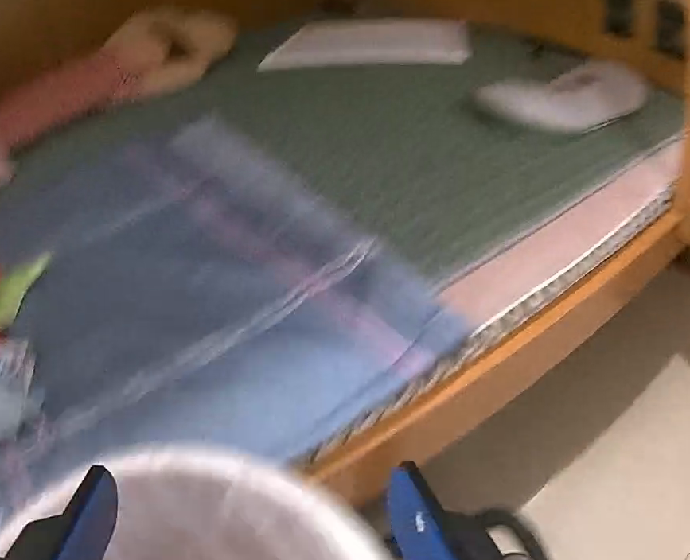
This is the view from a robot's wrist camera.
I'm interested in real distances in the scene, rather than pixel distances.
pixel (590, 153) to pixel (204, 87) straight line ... 32.1in
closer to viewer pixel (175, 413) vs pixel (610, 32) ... pixel (175, 413)
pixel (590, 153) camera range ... 26.2in
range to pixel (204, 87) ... 40.8in
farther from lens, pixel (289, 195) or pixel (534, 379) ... pixel (289, 195)
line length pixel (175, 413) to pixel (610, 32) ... 48.1in
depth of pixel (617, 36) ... 36.9in
